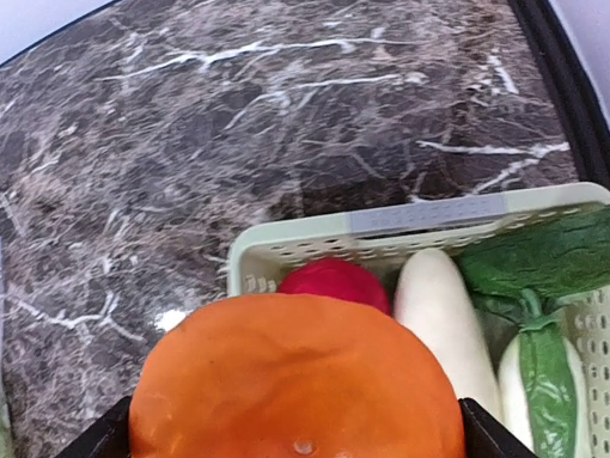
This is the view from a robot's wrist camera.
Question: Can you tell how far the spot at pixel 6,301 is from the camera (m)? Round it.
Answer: Looks like 0.36 m.

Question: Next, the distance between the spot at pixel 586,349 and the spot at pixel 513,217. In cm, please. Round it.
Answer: I get 11 cm.

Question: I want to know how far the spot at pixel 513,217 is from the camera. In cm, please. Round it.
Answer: Somewhere near 19 cm.

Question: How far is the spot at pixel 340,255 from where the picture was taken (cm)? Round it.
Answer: 24 cm.

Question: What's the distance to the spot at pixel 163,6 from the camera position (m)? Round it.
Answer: The depth is 0.39 m.

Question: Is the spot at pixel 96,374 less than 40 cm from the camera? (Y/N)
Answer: Y

